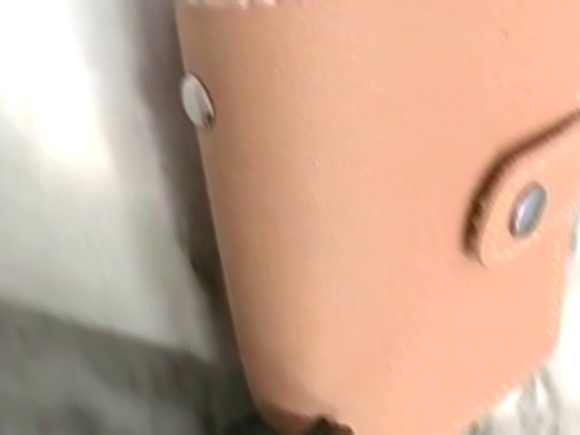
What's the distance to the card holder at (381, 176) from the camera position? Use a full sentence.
From the lens, the card holder at (381, 176) is about 0.12 m away.

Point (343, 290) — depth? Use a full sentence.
The range from the camera to point (343, 290) is 0.13 m.

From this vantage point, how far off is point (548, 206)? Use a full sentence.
The range from the camera to point (548, 206) is 0.15 m.

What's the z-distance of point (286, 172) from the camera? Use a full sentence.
The estimated depth of point (286, 172) from the camera is 0.11 m.

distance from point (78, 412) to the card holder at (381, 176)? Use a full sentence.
A straight line from point (78, 412) to the card holder at (381, 176) would be 0.06 m long.

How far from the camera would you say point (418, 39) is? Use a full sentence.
Seen from the camera, point (418, 39) lies at a depth of 0.12 m.

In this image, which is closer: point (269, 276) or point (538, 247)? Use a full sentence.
When point (269, 276) and point (538, 247) are compared by distance to the camera, the closer is point (269, 276).

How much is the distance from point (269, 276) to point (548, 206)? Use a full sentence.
The distance separating point (269, 276) and point (548, 206) is roughly 0.06 m.

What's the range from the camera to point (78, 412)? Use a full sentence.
The range from the camera to point (78, 412) is 0.13 m.

